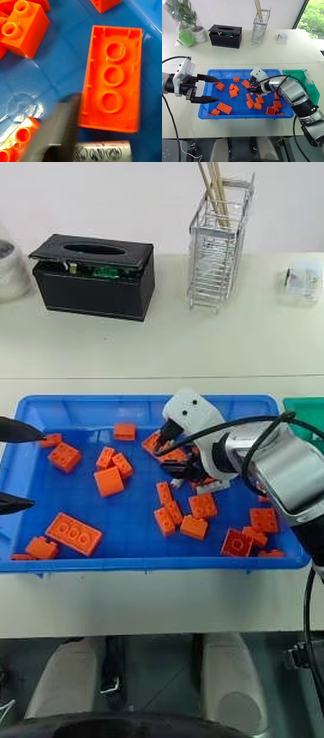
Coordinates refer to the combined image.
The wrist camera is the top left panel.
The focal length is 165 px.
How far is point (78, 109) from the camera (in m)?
0.084
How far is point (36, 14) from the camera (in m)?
0.112
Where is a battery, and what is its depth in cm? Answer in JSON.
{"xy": [101, 154], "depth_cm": 8.9}
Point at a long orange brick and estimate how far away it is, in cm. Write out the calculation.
Position in the image: (112, 96)
Edges: (107, 130), (116, 27)
Size in the image = sqrt((116 - 107)^2 + (130 - 27)^2) = 103 px
Physical size ≈ 6.4 cm
Depth = focal length * physical size / size in the image = 165 * 6.4 / 103 = 10.3 cm
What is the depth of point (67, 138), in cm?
6.7
